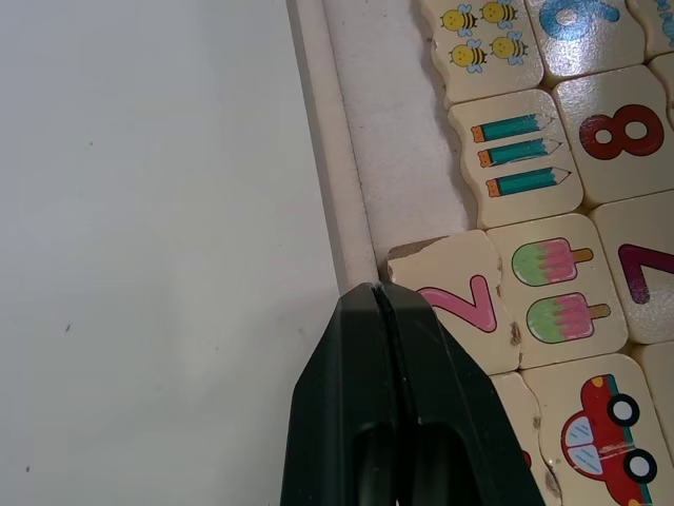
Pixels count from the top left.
Query: Which is more close to camera, pixel (243, 460) or pixel (104, 98)?
Result: pixel (243, 460)
Query: Camera-to-pixel (638, 347) range? Measure in cm. Number only.
Result: 9.7
Query: How far would I have to move to get from pixel (104, 98) to pixel (347, 289) in a straight line? Measure in cm. Number only.
Result: 9.3
